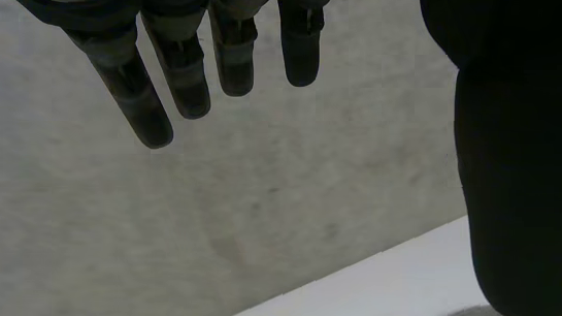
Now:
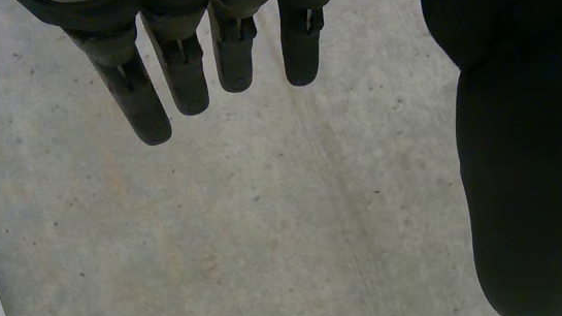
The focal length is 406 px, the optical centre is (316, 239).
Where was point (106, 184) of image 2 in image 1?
out of view
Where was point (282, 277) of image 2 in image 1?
[44, 123]
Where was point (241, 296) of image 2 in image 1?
out of view
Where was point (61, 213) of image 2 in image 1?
out of view
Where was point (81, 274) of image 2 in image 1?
out of view
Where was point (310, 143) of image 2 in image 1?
out of view
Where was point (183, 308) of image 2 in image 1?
out of view
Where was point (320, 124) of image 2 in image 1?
out of view
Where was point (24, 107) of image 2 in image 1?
out of view
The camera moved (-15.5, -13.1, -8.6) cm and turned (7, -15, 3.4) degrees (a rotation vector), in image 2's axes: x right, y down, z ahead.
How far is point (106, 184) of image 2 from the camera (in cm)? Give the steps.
Same point in image 1: out of view, so can't triangulate
Depth by eye ~ 67.2 cm
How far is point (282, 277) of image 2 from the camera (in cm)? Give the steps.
Same point in image 1: (44, 123)
Lens distortion: small
With the camera's turn undone = (44, 123) rotated by (-7, 15, -3.4) degrees = (178, 197)
Parallax in x = 178 - 282 = -104 px
Pixels from centre = 178 - 316 = -138 px
Depth = (focal length * move right - pixels from centre * move ahead) / parallax = (406 * (-15.5) - (-138) * (-8.6)) / (-104) = (-6293 - 1186.8) / (-104) = -7479.8 / (-104) = 71.9 cm
